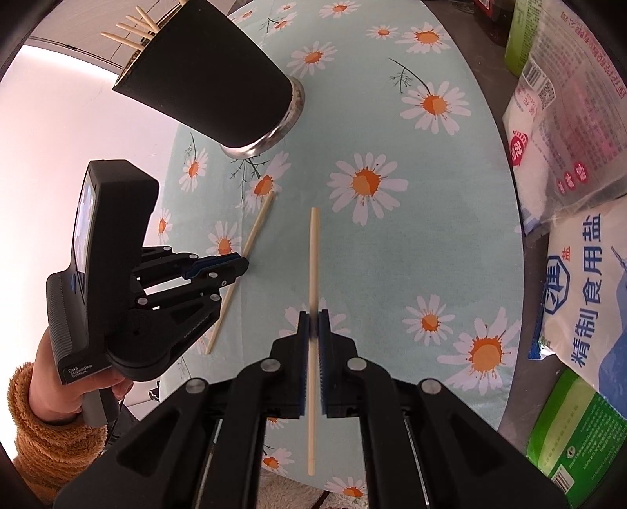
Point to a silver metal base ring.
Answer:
(298,99)

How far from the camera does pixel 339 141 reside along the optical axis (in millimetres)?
190

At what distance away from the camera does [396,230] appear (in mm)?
167

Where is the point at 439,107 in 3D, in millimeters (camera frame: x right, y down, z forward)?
(108, -129, 151)

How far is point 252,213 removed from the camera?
0.226 metres

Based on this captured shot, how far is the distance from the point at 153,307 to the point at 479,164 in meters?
0.248

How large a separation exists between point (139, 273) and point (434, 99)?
280 mm

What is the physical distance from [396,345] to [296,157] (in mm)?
182

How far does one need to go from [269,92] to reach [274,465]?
15.41 inches

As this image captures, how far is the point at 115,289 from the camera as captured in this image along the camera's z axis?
0.269ft

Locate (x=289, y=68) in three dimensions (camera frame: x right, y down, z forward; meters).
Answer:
(-0.027, -0.231, 0.223)

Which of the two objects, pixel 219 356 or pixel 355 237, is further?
pixel 219 356

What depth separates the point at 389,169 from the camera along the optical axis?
0.561ft

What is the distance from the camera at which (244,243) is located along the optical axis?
0.748 feet

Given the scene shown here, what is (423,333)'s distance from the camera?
0.506ft

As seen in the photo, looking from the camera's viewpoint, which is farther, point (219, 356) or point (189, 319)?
point (219, 356)

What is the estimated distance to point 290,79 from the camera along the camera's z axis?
21.1cm
